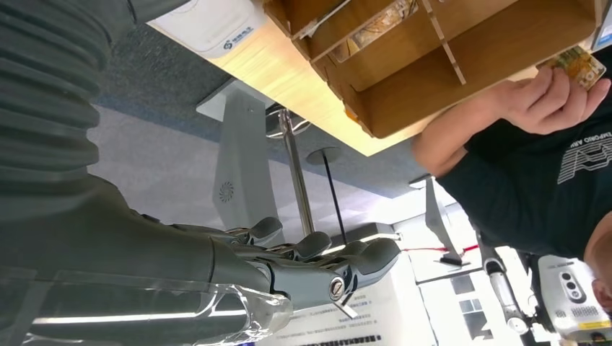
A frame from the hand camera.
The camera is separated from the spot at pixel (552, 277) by 1471 millimeters.
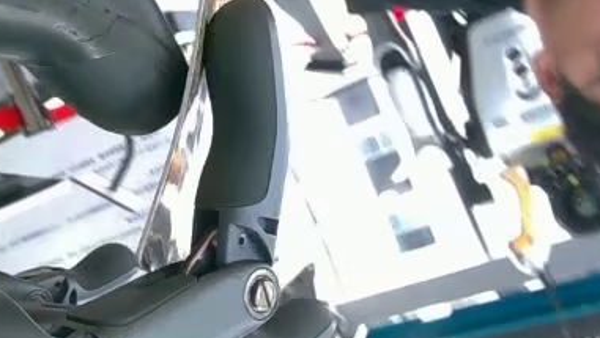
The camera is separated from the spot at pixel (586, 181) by 1919 millimeters.
